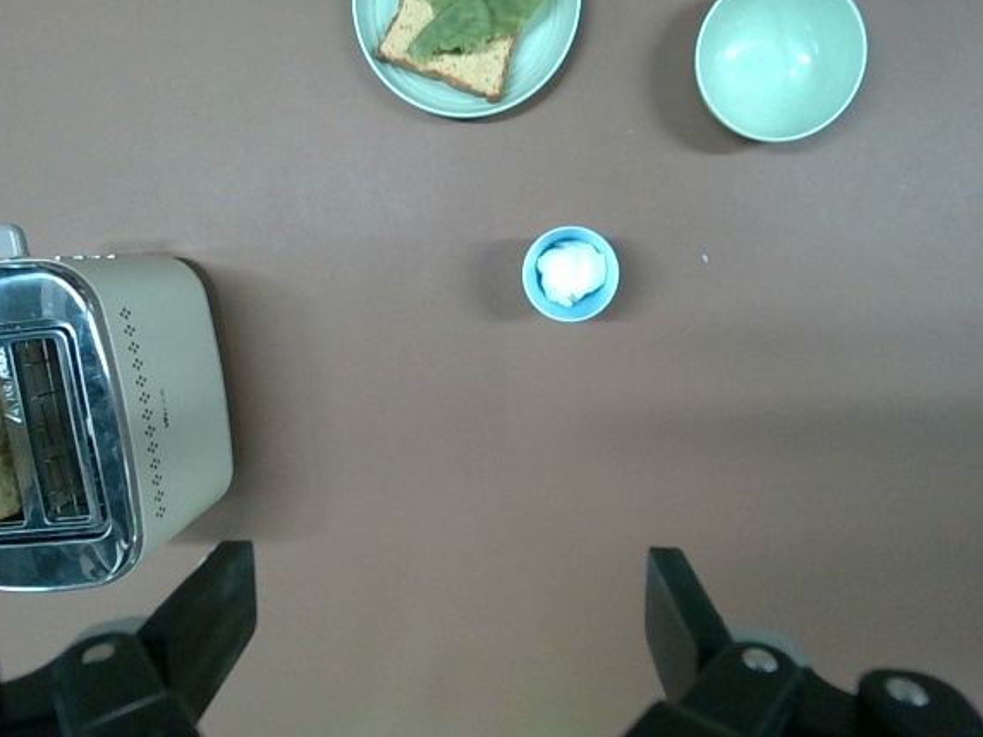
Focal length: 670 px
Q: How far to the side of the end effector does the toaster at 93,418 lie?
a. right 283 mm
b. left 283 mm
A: b
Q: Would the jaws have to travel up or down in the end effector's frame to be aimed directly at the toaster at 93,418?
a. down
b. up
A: a
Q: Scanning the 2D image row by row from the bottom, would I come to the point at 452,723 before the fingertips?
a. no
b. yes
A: b
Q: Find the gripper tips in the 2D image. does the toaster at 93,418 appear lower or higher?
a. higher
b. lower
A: a
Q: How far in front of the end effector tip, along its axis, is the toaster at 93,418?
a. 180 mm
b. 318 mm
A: b
